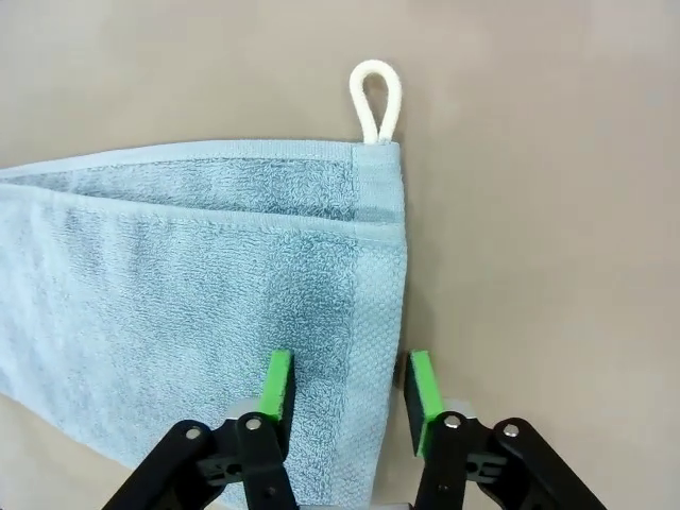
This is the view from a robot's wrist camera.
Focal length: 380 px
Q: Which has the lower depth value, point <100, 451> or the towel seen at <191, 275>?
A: the towel seen at <191, 275>
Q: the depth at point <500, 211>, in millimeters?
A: roughly 136 millimeters
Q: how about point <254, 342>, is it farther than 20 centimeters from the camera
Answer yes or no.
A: no
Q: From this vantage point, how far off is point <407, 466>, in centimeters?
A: roughly 16.4 centimeters
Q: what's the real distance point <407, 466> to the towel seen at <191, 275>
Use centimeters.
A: roughly 13.4 centimeters
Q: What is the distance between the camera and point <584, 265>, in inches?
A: roughly 5.2 inches
